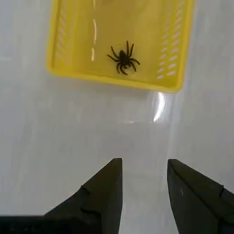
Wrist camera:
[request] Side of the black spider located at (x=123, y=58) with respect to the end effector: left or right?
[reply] Left.
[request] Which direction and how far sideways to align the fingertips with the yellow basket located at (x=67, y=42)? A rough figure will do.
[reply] Left by 6 cm.
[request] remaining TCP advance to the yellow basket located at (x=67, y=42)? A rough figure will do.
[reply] 13 cm.
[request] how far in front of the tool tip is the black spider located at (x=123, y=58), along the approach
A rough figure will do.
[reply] 15 cm.
